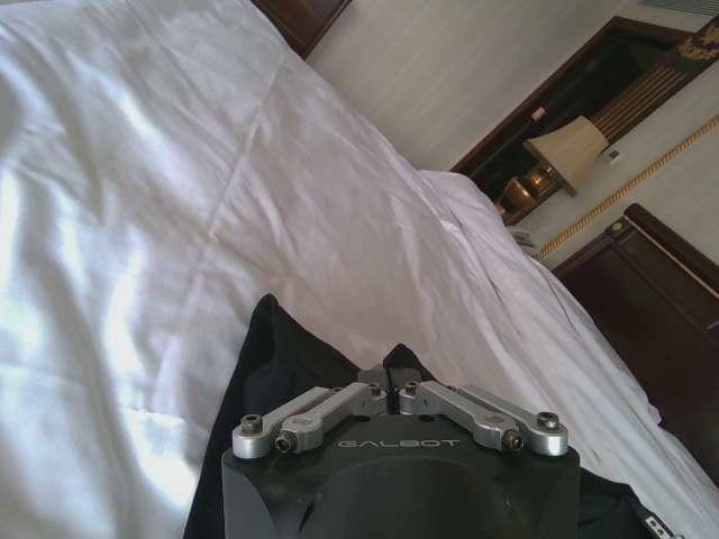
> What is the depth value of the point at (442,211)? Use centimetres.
Estimated at 151.2 centimetres.
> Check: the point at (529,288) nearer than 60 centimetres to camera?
no
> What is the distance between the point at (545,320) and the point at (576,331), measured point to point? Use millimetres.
Straight line: 127 millimetres.
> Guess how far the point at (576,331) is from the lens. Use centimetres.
I'd estimate 118.3 centimetres.
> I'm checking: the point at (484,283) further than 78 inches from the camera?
no
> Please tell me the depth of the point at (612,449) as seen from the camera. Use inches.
Estimated at 33.5 inches.
